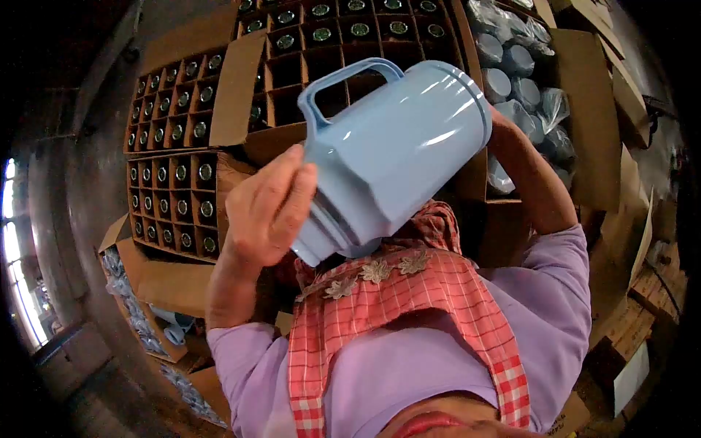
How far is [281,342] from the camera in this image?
0.240 metres

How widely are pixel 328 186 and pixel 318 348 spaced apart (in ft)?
0.541

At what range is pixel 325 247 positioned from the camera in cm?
19.8

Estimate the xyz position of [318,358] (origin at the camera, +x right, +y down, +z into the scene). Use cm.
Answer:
(-2.9, 14.0, 20.0)

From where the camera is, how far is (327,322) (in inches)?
8.81

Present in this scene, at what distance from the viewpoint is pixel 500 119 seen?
0.211 m

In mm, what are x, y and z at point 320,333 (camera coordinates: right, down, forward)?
(-29, 124, 227)

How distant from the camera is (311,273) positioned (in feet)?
1.409

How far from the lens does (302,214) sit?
0.168m

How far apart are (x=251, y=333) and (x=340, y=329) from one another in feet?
0.432

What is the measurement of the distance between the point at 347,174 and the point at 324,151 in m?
0.027

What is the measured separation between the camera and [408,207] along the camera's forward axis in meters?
0.193

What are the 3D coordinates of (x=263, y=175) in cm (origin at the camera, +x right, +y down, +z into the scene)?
(-6.5, -3.5, 16.6)

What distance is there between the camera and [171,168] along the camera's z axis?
596 mm

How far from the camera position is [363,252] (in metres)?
0.368
